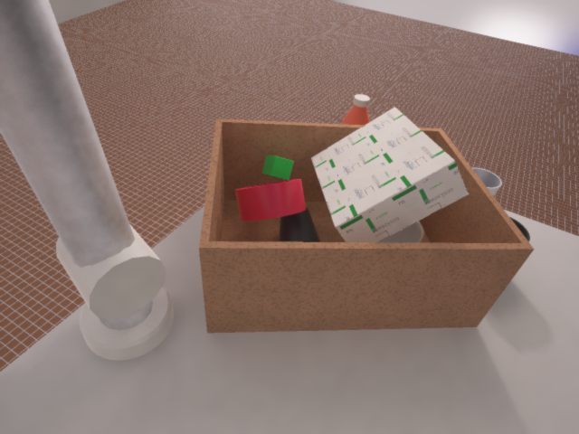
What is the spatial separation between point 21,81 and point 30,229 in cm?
146.1

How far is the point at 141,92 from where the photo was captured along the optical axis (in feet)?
7.994

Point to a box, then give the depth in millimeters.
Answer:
(385, 178), 493 millimeters

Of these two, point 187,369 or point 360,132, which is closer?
point 187,369

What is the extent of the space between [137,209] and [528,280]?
4.676 ft

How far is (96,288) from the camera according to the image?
0.391m

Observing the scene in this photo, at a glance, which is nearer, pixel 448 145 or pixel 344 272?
pixel 344 272

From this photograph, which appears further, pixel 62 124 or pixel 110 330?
pixel 110 330

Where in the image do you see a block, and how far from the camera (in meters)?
(278, 167), 0.617 meters

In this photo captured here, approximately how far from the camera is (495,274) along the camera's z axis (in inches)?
19.36

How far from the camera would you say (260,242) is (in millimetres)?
431

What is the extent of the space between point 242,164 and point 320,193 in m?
0.167

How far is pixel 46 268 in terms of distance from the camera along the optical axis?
1.338 metres

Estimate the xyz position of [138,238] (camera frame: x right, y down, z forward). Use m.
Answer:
(-0.177, 0.025, 0.448)

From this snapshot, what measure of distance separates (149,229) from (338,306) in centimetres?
119.4

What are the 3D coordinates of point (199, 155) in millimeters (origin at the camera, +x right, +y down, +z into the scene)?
(-461, -313, 1952)

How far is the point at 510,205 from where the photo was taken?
186.7 cm

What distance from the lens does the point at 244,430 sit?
440mm

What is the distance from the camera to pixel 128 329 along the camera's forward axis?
0.484 meters
